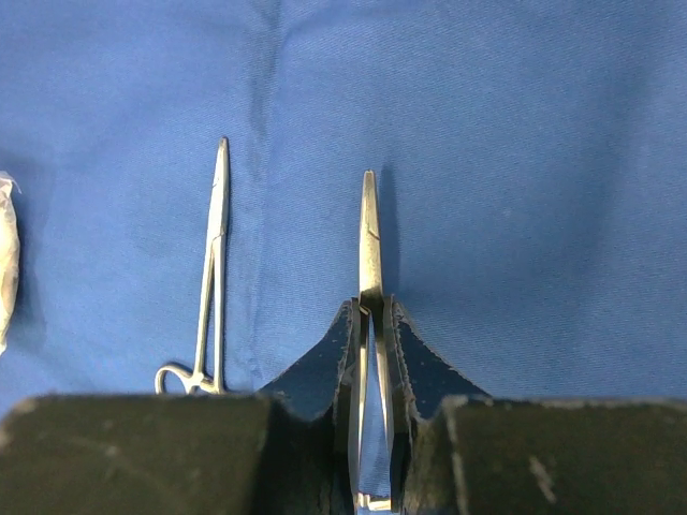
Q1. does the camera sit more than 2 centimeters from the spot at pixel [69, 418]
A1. Yes

